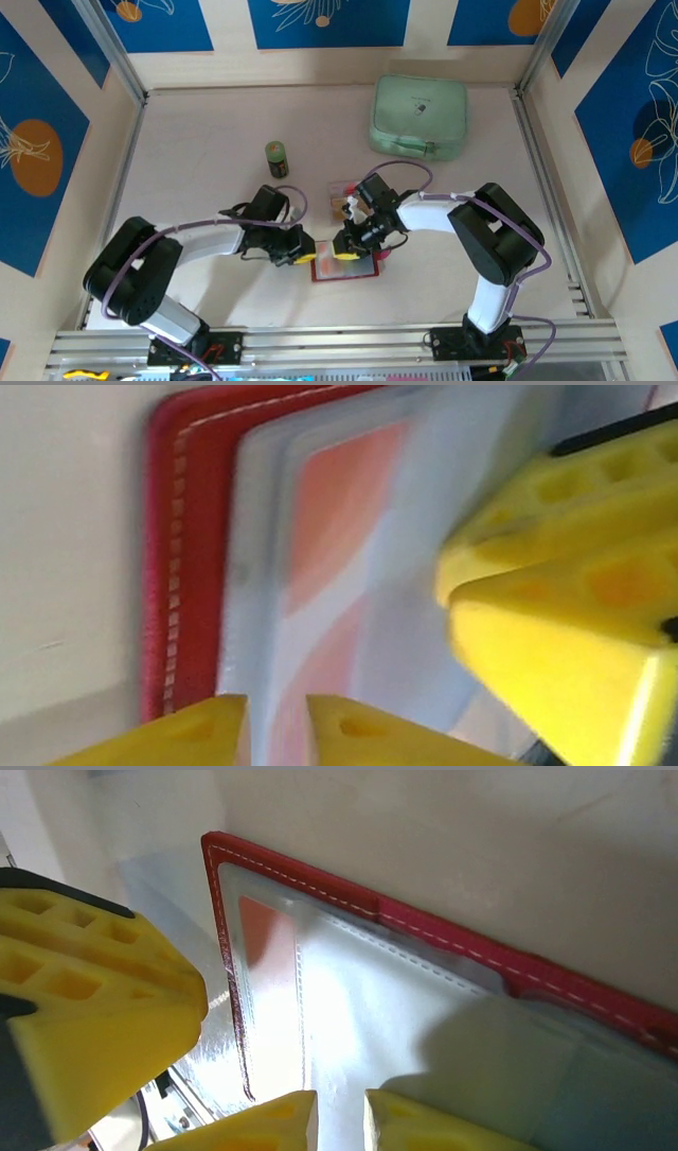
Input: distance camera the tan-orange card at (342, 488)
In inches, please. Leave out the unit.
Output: 4.2
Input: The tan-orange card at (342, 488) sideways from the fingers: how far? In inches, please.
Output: right 0.4
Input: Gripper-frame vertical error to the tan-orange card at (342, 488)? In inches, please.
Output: up 0.9
